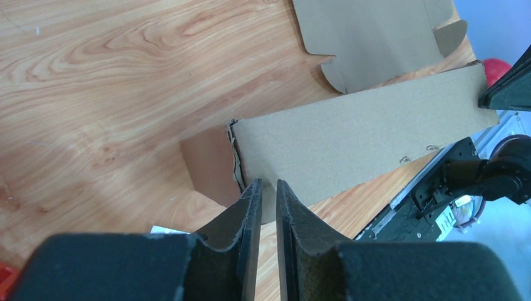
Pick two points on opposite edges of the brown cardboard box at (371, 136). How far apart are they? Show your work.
Physical size ≈ 28.6 cm
Endpoints: (196, 188), (476, 105)
Apparent size = √((476 − 196)² + (188 − 105)²) = 292 px
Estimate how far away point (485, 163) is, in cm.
42.9
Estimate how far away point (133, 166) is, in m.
0.288
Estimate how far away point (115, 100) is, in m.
0.285
